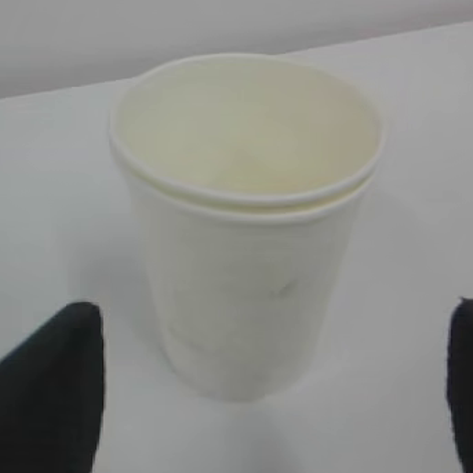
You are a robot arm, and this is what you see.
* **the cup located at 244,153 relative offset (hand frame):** left by 0.4 inches / up by 0.0 inches / forward by 4.1 inches
